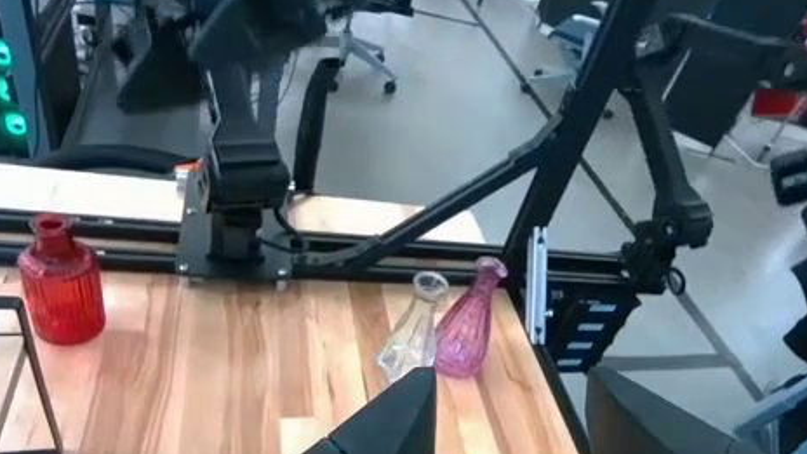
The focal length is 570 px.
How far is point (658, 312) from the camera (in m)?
2.492
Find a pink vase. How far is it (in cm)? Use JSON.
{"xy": [466, 322], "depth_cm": 63.5}
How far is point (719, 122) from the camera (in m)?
3.919
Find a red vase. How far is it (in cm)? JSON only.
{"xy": [60, 272], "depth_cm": 49.0}
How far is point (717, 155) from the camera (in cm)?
434.7
